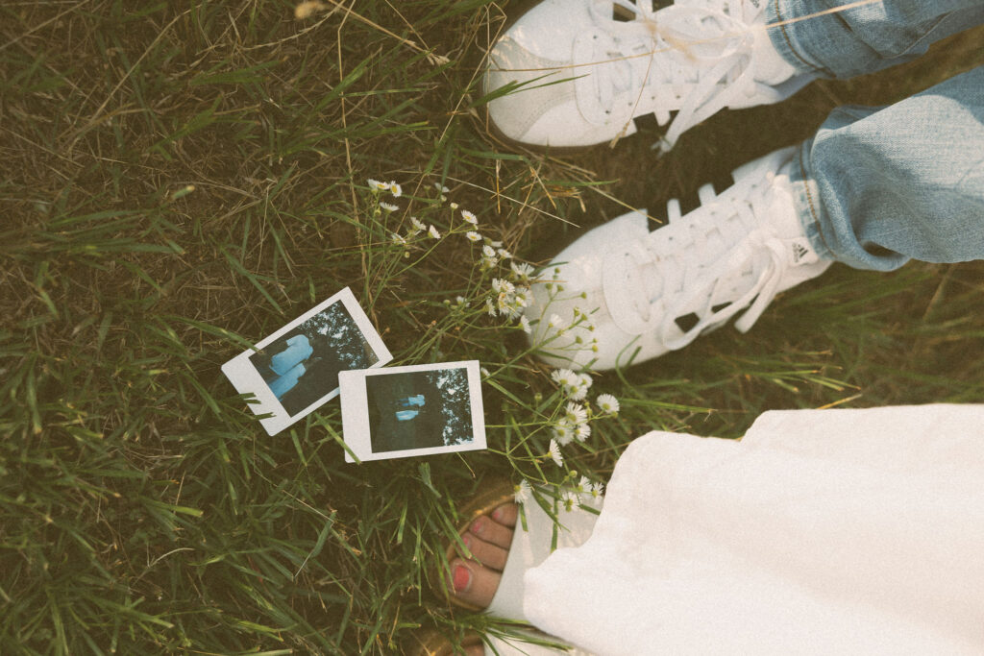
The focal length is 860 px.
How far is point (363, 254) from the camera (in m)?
0.49
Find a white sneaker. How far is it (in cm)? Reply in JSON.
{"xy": [674, 275], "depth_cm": 53.0}
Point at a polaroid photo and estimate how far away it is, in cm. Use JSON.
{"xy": [307, 360], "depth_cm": 49.8}
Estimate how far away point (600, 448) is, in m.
0.55
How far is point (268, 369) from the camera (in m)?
0.49
